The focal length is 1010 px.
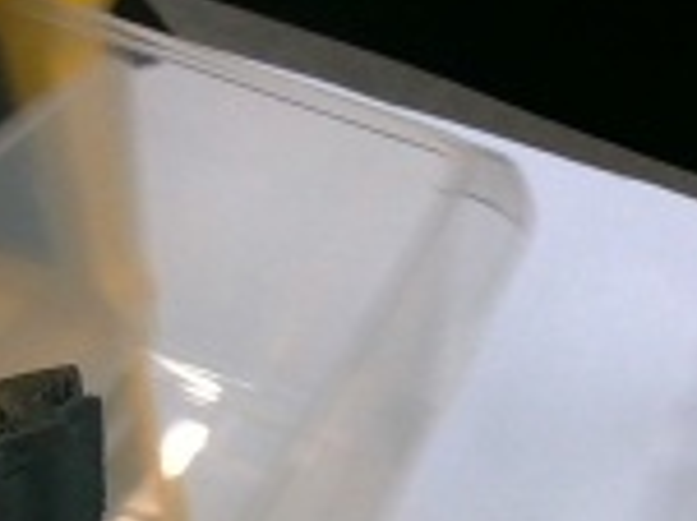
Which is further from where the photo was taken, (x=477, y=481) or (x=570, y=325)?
(x=570, y=325)

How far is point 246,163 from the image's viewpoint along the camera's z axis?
0.629 feet

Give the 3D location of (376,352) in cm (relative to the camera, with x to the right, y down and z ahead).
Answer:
(0.4, 1.2, 13.5)

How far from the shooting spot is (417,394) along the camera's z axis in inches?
5.47

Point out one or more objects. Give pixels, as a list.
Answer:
- pulled-out clear drawer (205, 394)

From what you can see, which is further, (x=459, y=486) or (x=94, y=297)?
(x=459, y=486)

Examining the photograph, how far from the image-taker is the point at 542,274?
0.442 meters

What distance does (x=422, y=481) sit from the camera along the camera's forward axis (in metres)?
0.356

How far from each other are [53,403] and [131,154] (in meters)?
0.119

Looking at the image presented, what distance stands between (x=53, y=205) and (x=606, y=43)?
1.258m

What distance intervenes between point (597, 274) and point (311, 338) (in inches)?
10.03

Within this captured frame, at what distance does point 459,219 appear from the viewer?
160mm

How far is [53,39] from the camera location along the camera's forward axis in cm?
19.2

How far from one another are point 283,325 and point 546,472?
0.583ft

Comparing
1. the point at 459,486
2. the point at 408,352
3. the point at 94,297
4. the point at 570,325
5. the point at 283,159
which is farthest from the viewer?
the point at 570,325

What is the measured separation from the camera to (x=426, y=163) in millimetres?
173

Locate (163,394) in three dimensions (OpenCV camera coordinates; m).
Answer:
(-0.046, 0.034, 0.260)

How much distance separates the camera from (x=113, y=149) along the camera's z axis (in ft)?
0.641
